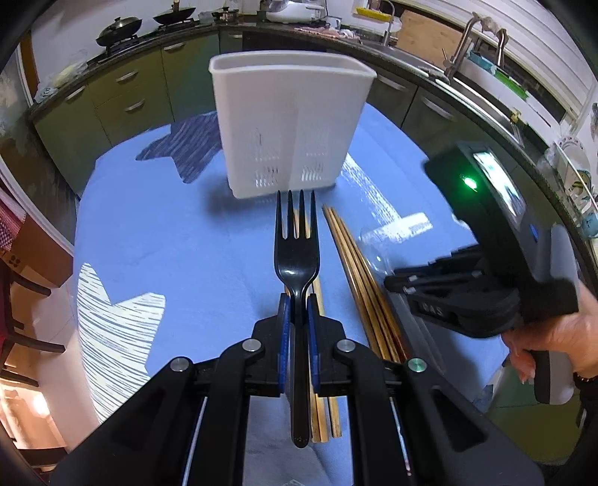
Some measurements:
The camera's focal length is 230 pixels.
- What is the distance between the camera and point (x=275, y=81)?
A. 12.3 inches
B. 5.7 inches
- B
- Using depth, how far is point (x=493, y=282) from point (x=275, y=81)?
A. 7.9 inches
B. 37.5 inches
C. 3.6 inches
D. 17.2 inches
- A
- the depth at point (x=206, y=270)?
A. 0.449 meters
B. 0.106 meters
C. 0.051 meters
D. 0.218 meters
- D
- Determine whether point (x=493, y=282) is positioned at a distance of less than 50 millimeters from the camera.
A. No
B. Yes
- A
